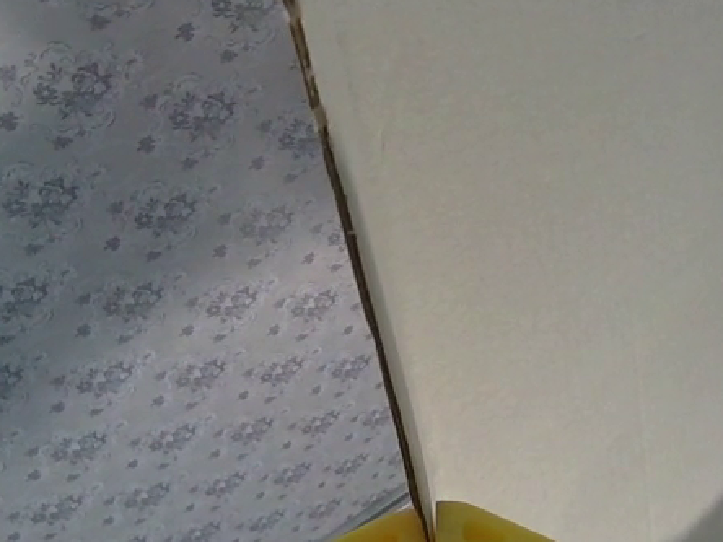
Looking at this photo, what's the depth of the spot at column 69, row 435?
61.2cm.
From the spot at column 69, row 435, how far is the spot at column 251, row 313?
20.1cm.
Distance from the spot at column 72, row 171 to the spot at column 279, row 531?
58.2cm.
How far back from the lens is the spot at column 72, row 171?
47.9cm.
Which has the lower depth value, the spot at column 279, row 531 or the spot at column 251, row 313?
The spot at column 251, row 313.
How far back from the lens is the spot at column 305, row 191?
57.4cm.
